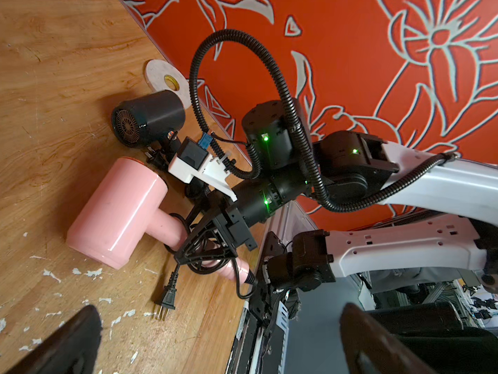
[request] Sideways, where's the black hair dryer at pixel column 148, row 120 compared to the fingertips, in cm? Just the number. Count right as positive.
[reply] -10.8
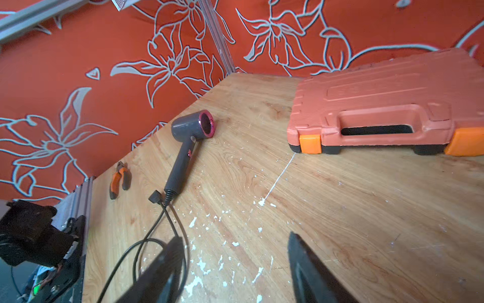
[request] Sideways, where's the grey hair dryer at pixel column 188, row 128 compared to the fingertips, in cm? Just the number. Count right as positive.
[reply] -14.0
